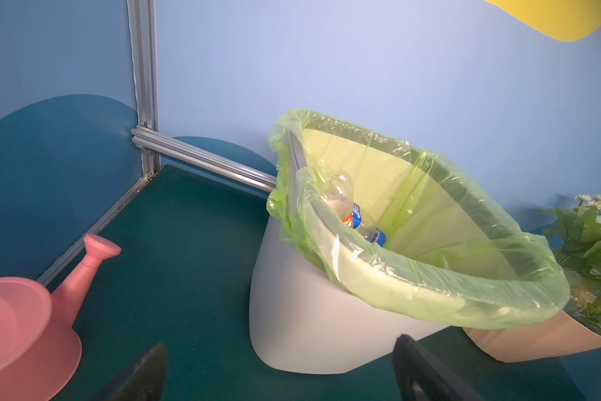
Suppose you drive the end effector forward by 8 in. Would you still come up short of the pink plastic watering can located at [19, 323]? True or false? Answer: False.
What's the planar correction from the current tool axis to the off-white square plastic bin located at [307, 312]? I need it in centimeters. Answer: Right: 3.5 cm, down: 9.3 cm.
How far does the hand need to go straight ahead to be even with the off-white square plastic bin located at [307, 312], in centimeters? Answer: About 10.4 cm.
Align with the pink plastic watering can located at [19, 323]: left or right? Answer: Left.
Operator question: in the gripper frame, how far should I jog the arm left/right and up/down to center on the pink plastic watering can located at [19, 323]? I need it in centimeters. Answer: Left: 23.3 cm, down: 8.1 cm.
